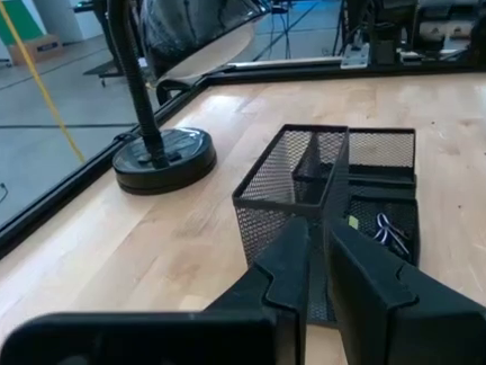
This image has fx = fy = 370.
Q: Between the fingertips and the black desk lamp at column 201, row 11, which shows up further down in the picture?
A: In the picture, the fingertips appear further down.
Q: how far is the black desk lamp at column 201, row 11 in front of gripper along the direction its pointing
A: 23.9 centimetres or so.
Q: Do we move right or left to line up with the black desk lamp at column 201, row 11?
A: Hmm, left.
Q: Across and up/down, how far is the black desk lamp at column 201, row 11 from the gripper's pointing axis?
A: It's 7.6 centimetres left and 7.3 centimetres up.
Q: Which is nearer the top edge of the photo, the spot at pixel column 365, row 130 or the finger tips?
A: The spot at pixel column 365, row 130 is closer to the top edge than the finger tips.
